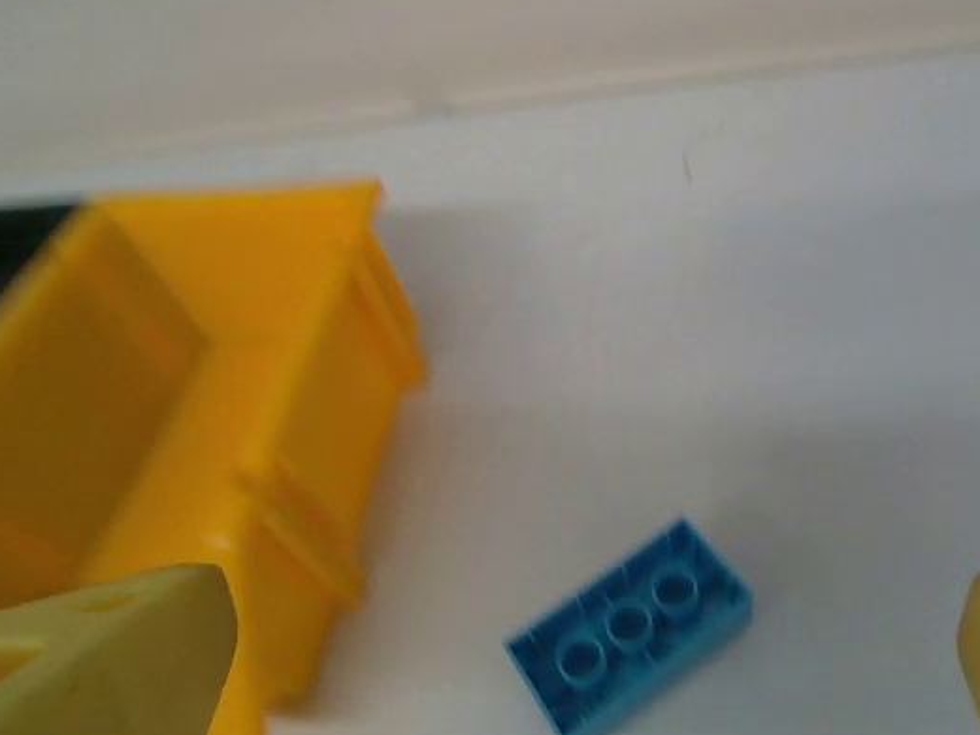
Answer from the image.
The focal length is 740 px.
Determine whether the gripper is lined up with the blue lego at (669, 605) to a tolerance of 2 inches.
no
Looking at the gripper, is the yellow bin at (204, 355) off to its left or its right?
left
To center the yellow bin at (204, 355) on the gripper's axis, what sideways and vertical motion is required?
6.7 inches left / 3.0 inches down
